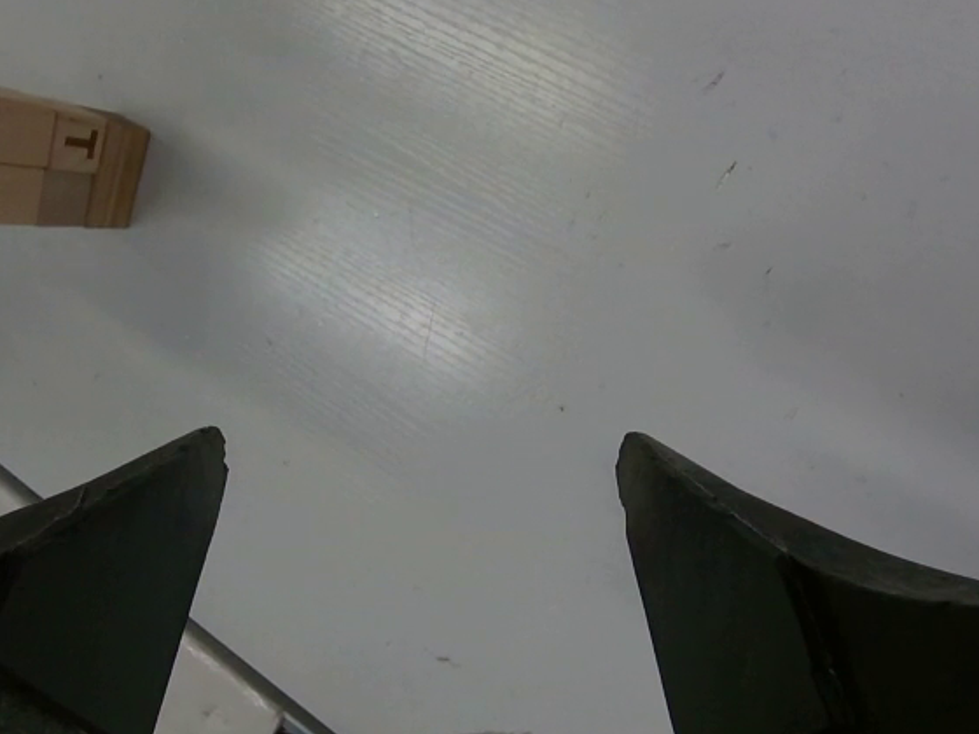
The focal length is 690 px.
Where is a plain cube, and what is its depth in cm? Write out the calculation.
Position in the image: (23, 123)
Endpoints: (17, 164), (27, 95)
Apparent size = √((27 - 17)² + (164 - 95)²) = 70 px
True size ≈ 3.2 cm
Depth = focal length × true size / apparent size = 690 × 3.2 / 70 = 31.5 cm
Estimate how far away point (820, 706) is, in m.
0.067
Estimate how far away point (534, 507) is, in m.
0.331
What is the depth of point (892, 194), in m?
0.254
